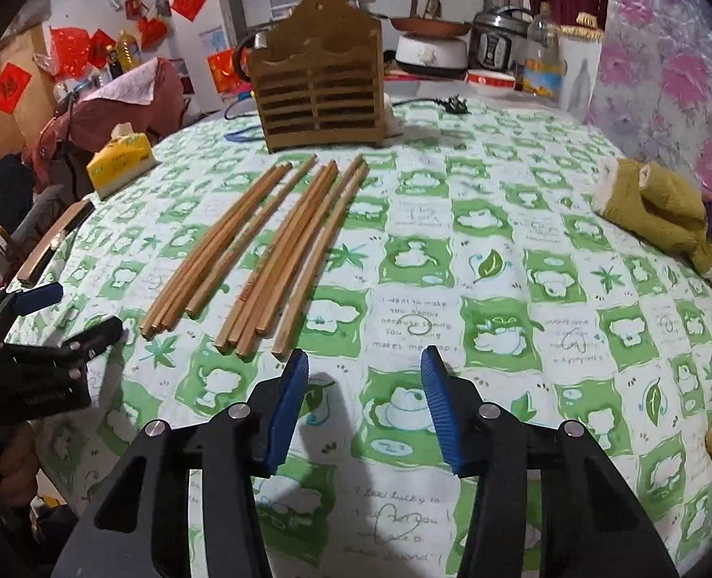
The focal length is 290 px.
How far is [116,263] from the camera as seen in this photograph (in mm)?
206

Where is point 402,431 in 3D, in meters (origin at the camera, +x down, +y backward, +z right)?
(0.058, -0.109, 0.018)

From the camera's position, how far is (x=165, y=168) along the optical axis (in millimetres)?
356

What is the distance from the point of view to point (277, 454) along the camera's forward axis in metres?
0.068

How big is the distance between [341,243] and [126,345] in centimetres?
16.2

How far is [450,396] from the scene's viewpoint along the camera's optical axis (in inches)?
3.27

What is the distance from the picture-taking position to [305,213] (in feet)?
0.713

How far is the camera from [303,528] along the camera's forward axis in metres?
0.083

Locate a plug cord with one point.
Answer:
(455, 104)

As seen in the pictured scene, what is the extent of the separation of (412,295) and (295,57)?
27.3 cm

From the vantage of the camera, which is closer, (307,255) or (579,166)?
(307,255)

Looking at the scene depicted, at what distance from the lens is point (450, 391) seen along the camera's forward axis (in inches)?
3.36

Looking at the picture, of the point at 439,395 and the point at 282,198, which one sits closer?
the point at 439,395

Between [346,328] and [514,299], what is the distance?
0.308 ft

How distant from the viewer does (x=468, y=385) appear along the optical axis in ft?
0.290

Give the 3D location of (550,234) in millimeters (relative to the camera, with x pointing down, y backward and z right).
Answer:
(-39, -180, 144)

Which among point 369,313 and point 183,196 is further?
point 183,196

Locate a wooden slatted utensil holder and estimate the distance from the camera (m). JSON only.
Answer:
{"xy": [319, 104], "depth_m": 0.275}

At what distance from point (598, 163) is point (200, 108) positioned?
2998 millimetres
